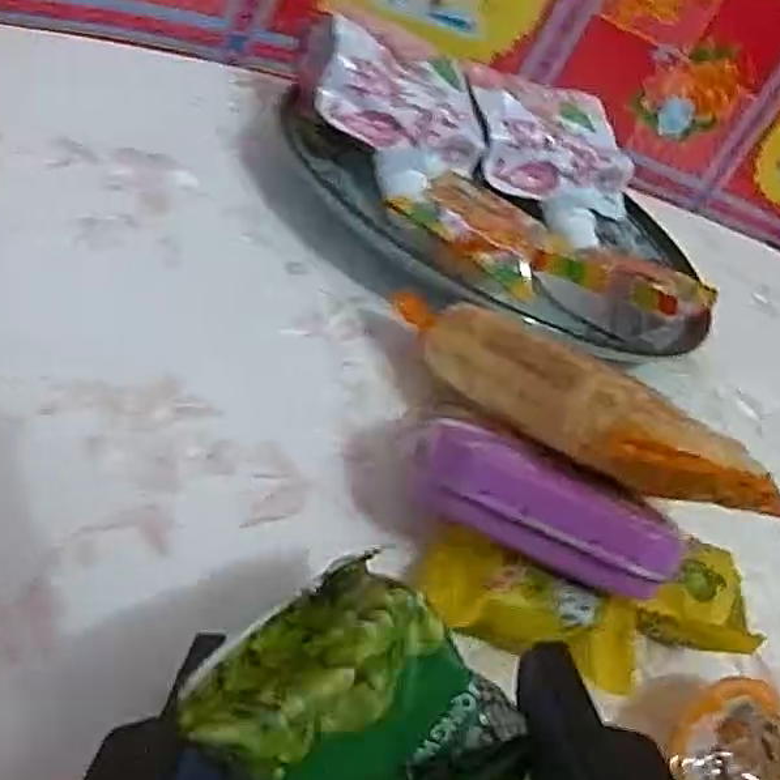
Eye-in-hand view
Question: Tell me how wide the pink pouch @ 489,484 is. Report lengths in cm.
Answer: 1.9 centimeters.

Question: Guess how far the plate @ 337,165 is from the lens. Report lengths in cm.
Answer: 23.8 centimeters.

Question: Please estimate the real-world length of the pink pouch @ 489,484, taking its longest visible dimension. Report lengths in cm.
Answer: 5.7 centimeters.

